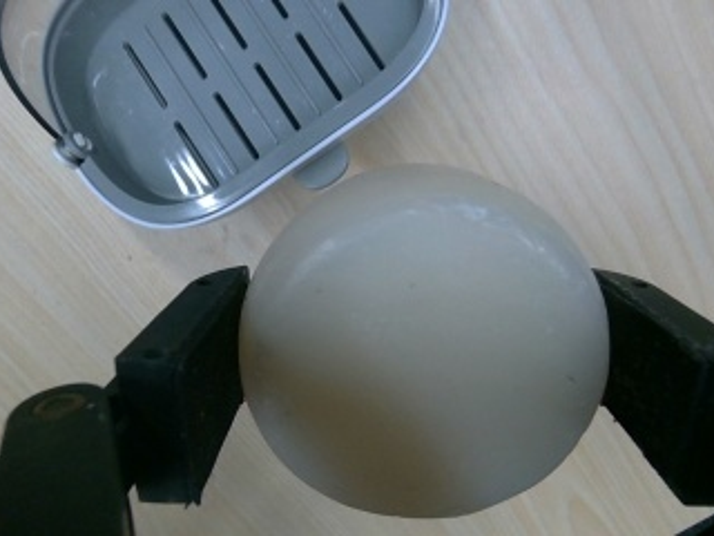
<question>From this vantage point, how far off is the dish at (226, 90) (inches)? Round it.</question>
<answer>6</answer>
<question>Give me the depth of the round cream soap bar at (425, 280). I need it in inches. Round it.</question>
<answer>3</answer>
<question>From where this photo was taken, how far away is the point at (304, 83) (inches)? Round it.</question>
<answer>6</answer>
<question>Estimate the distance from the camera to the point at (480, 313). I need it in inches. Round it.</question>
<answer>3</answer>
